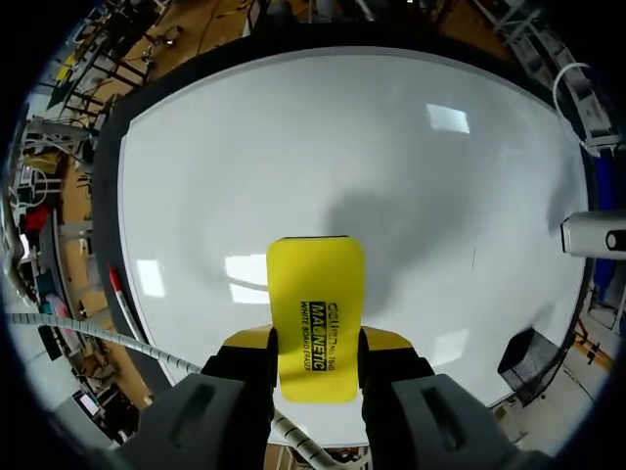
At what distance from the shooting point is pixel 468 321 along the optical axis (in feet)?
0.581

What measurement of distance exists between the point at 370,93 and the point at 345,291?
179 mm

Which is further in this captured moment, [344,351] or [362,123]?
[362,123]

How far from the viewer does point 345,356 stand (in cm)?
9.2

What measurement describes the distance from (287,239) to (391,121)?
15.1cm

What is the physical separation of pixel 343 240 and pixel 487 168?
196mm

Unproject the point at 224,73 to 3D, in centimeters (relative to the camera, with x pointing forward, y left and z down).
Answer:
(16.3, 10.9, -19.3)

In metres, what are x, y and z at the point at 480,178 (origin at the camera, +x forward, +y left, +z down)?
(0.157, -0.167, -0.063)

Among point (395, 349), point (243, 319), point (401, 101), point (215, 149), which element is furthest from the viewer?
point (243, 319)

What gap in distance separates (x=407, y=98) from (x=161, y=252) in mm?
318

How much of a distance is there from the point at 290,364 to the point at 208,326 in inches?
6.37

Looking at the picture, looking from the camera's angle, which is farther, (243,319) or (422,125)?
(243,319)

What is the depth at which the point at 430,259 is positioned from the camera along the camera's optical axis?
0.173 meters

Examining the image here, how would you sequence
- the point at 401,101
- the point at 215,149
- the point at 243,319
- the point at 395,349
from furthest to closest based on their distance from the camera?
1. the point at 243,319
2. the point at 215,149
3. the point at 401,101
4. the point at 395,349

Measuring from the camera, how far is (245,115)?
16.9cm

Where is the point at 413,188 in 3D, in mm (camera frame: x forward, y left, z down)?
(166, -85, -45)

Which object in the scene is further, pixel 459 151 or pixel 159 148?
pixel 159 148

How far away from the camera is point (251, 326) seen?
197mm

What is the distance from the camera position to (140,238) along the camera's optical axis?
198 mm

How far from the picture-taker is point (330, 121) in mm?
164

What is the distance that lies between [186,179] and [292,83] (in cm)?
14.9

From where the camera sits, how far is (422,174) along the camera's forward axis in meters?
0.163

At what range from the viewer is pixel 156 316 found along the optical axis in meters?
0.211
